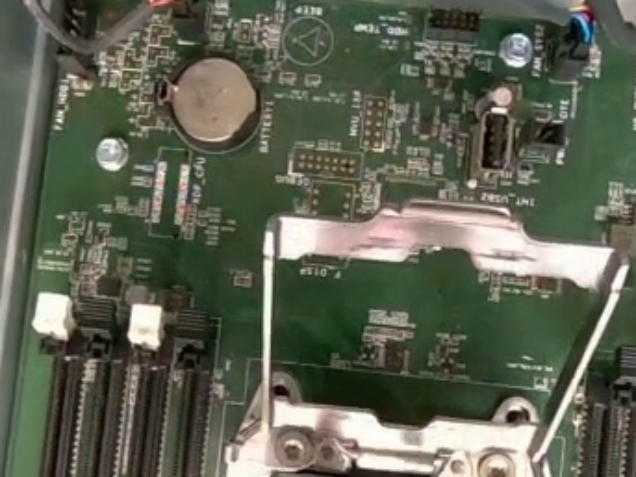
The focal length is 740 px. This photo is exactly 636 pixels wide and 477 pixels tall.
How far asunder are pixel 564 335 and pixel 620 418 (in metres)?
0.02

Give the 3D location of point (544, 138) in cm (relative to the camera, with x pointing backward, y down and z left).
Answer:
(-17.1, -2.3, -5.2)

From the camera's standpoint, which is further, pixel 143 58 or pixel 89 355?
pixel 143 58

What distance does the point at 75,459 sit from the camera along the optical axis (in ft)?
0.54

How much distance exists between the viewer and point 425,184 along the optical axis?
17.6cm

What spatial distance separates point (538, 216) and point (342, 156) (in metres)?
0.05

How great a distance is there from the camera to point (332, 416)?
0.524 feet

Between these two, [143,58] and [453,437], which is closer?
[453,437]

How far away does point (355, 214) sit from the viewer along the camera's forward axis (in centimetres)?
17.6

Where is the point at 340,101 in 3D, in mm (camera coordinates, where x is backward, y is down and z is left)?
(-180, -33, -5)

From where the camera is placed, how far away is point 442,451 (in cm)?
16.1

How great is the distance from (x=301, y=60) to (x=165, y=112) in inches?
1.38

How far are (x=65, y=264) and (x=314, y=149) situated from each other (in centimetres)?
6.6

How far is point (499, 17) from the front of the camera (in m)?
0.18

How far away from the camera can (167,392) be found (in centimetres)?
16.6

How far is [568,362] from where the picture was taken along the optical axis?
16.2cm
